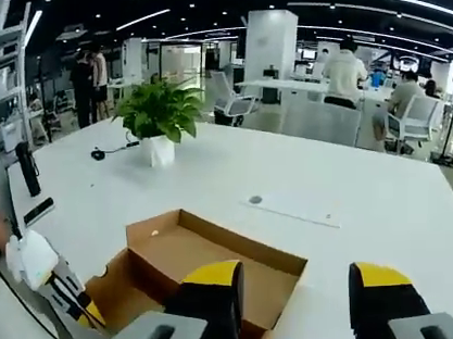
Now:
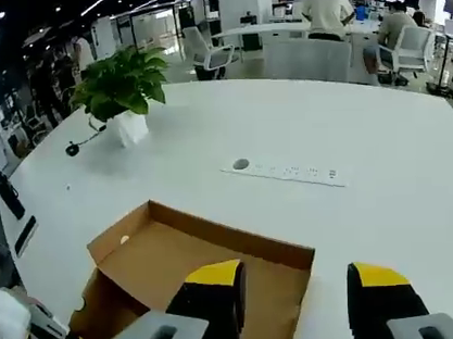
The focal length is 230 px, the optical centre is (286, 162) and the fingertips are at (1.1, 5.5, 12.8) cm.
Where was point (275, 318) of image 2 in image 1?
[271, 298]
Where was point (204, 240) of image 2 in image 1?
[222, 246]
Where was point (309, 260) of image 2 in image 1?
[300, 267]
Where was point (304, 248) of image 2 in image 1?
[299, 257]
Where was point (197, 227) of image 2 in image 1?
[218, 234]
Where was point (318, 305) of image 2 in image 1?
[306, 307]
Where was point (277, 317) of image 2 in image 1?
[271, 298]
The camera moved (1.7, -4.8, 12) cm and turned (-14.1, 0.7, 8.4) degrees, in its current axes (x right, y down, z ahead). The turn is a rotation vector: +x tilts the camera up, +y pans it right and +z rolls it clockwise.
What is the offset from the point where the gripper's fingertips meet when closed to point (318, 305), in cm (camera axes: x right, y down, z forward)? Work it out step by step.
Match in image 1: (306, 307)
Lens distortion: noticeable, but triangulation still works here
With the camera's turn undone = (306, 307) rotated by (14.1, -0.7, -8.4) degrees = (316, 234)
Shift in y = 234 - 305 = -71 px
Pixels from centre = 234 - 162 = 72 px
Depth = (focal length × move down - pixels from centre × move ahead) / shift = (230 × (-4.8) - 72 × 12) / (-71) = (-1104 - 864) / (-71) = -1968 / (-71) = 27.7 cm
Right of the camera ≈ 4.5 cm
Down from the camera ≈ 20.3 cm
From the fingertips = (right, down, depth) - fingertips = (4.5, 20.3, 27.7) - (1.1, 5.5, 12.8) = (3.4, 14.8, 14.9) cm
Would closing now pinch that exact spot? no
